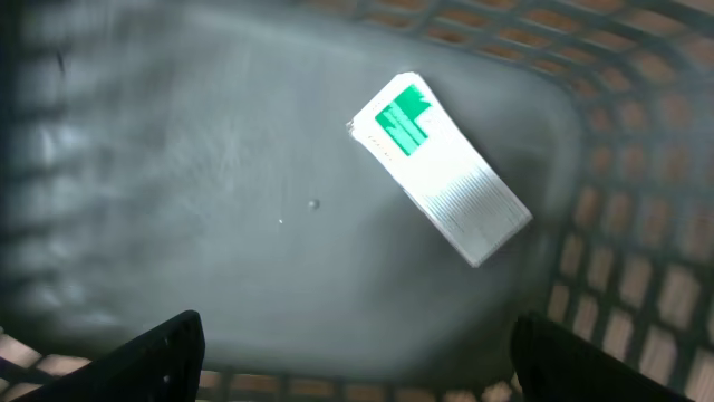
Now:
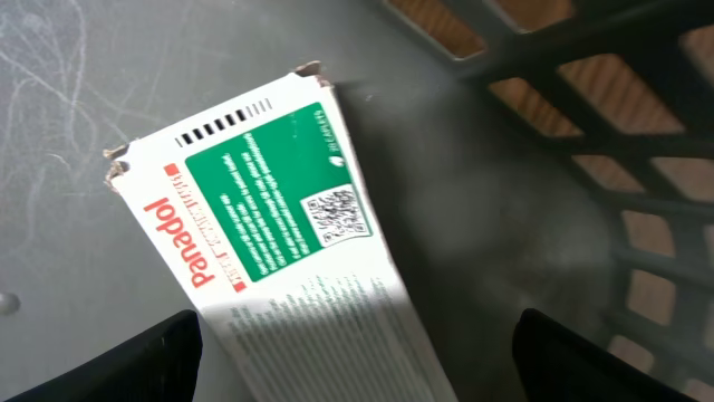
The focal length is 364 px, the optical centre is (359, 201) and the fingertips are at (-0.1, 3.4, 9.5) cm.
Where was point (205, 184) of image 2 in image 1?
[383, 124]
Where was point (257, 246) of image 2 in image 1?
[405, 142]
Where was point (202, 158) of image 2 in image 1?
[379, 115]
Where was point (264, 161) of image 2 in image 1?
[401, 109]
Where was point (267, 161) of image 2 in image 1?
[402, 109]
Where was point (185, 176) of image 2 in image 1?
[375, 123]
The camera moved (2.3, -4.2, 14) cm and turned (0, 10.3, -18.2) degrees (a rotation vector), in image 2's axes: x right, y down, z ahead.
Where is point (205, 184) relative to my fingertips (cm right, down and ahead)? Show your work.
Same point in image 1: (383, 124)
Lens distortion: small
Corrected for the turn = (383, 124) rotated by (0, -10.3, 18.2) degrees = (341, 125)
Disparity in x = 341 - 205 = 136 px
Pixels from centre = 341 - 359 = -18 px
Depth = (focal length * move right - pixels from centre * move ahead) / disparity = (364 * 2.3 - (-18) * 14) / 136 = (837.2 - (-252)) / 136 = 1089.2 / 136 = 8.0 cm
Right of the camera = (x - centre x) * depth / focal length = (205 - 359) * 8.0 / 364 = -3.4 cm
Down from the camera = (y - centre y) * depth / focal length = (184 - 201) * 8.0 / 364 = -0.4 cm
From the fingertips = (right, down, depth) - fingertips = (-3.4, -0.4, 8.0) - (-0.1, 3.4, 9.5) = (-3.3, -3.8, -1.5) cm
Between the fingers? no
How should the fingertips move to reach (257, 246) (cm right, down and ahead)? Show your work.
Same point in image 1: (405, 142)
Lens distortion: small
Corrected for the turn = (405, 142) rotated by (0, -10.3, 18.2) degrees = (356, 150)
Disparity in x = 356 - 257 = 99 px
Pixels from centre = 356 - 359 = -3 px
Depth = (focal length * move right - pixels from centre * move ahead) / disparity = (364 * 2.3 - (-3) * 14) / 99 = (837.2 - (-42)) / 99 = 879.2 / 99 = 8.9 cm
Right of the camera = (x - centre x) * depth / focal length = (257 - 359) * 8.9 / 364 = -2.5 cm
Down from the camera = (y - centre y) * depth / focal length = (246 - 201) * 8.9 / 364 = 1.1 cm
From the fingertips = (right, down, depth) - fingertips = (-2.5, 1.1, 8.9) - (-0.1, 3.4, 9.5) = (-2.4, -2.3, -0.6) cm
Between the fingers? no
